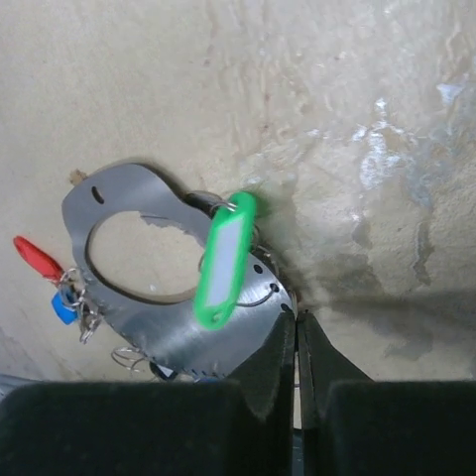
Q1. After turning this image a quarter turn clockwise, is the blue tag at (65, 312) below or above the green tag at (232, 225)?
A1. Above

Q2. Suppose someone pokes the blue tag at (65, 312) so it slides right in the picture; does it go toward the centre or away from the centre of the frame?
A2. Toward the centre

Q3. In a depth map coloured red for near and blue for far, would the red tag at (43, 263) be redder than the green tag at (232, 225)?
A3. No

Q4. Would at least one of these be false in the camera view: 'the red tag at (43, 263) is right of the gripper', 'the gripper is left of the red tag at (43, 263)'?
A4. Yes

Q5. Using a depth slice that isolates whichever of the green tag at (232, 225) and the blue tag at (65, 312) is nearer, would the slice contain the blue tag at (65, 312)?
A5. No

Q6. Going to the red tag at (43, 263) after the green tag at (232, 225), would the gripper head left or right?
A6. Left

